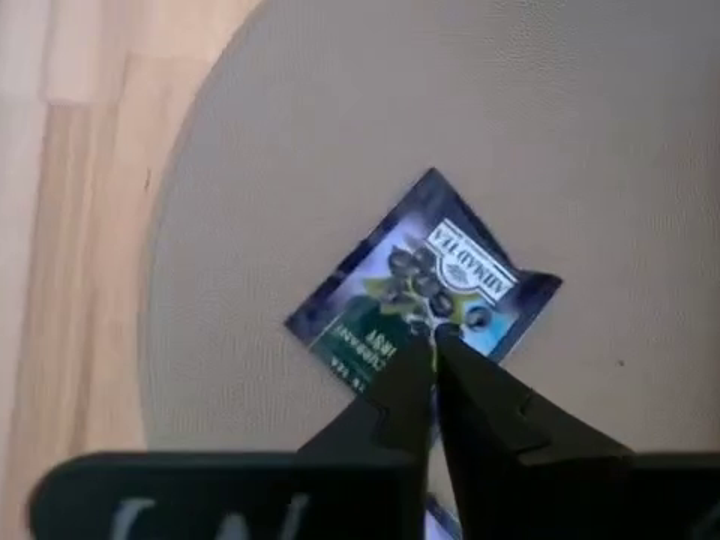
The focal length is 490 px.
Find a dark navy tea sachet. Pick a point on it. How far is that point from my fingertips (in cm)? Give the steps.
Where the fingertips would meet: pixel (436, 359), depth: about 11.0 cm
Dark navy tea sachet: pixel (428, 282), depth: about 16.3 cm
Forward = object depth - fingertip depth = 16.3 - 11.0 = 5.3 cm
Right of the fingertips: about 0.2 cm
Down from the fingertips: about -1.6 cm
Distance = sqrt(forward^2 + right^2 + down^2) = sqrt(5.3^2 + 0.2^2 + (-1.6)^2) = 5.5 cm
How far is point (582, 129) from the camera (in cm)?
18.0
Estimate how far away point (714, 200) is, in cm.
18.2
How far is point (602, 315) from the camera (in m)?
0.17
